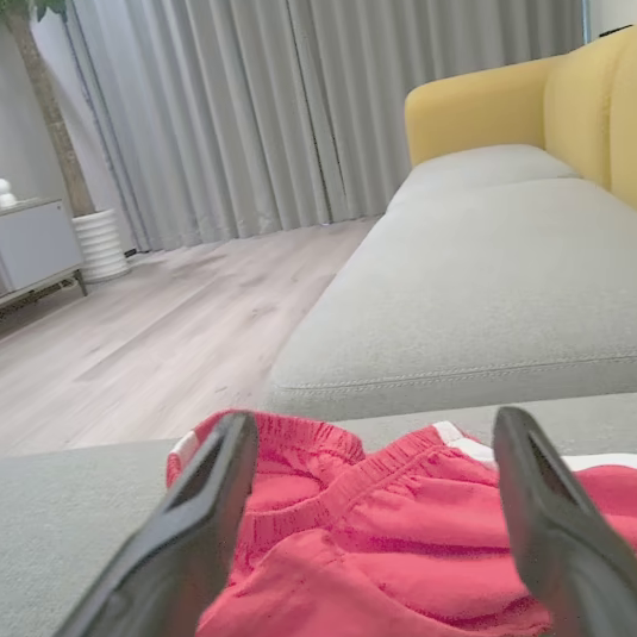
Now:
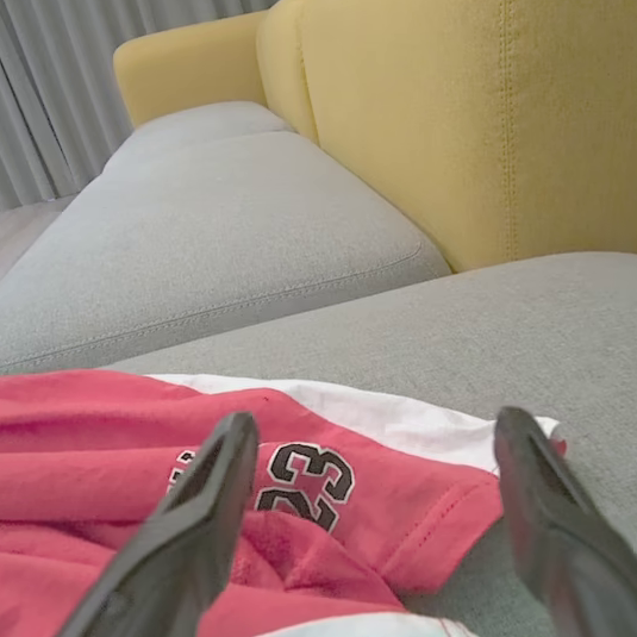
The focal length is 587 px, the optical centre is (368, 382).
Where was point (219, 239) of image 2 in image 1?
[541, 292]
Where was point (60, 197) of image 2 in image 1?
[333, 222]
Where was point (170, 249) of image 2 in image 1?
[489, 296]
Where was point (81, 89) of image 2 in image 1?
[369, 128]
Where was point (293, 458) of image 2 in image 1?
out of view
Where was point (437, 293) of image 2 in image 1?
out of view
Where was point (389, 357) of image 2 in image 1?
out of view
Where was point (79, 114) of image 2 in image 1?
[363, 150]
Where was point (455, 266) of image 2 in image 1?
out of view
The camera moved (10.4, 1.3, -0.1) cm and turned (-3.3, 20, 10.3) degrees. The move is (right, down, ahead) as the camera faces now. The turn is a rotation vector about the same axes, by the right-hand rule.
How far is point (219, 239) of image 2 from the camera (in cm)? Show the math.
In image 1: (541, 292)
Lens distortion: small
Corrected for the turn = (541, 292) rotated by (3.3, -20, -10.3) degrees = (312, 250)
Disparity in x = 312 − 219 = 93 px
Pixels from centre = 312 − 368 = -56 px
Depth = (focal length × move right − pixels from centre × move ahead) ÷ disparity = (587 × 10.4 − (-56) × (-0.1)) ÷ 93 = (6104.8 − 5.6) ÷ 93 = 6099.2 ÷ 93 = 65.6 cm
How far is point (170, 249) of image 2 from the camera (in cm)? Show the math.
In image 1: (489, 296)
Lens distortion: small
Corrected for the turn = (489, 296) rotated by (3.3, -20, -10.3) degrees = (262, 260)
Disparity in x = 262 − 170 = 92 px
Pixels from centre = 262 − 368 = -106 px
Depth = (focal length × move right − pixels from centre × move ahead) ÷ disparity = (587 × 10.4 − (-106) × (-0.1)) ÷ 92 = (6104.8 − 10.6) ÷ 92 = 6094.2 ÷ 92 = 66.2 cm
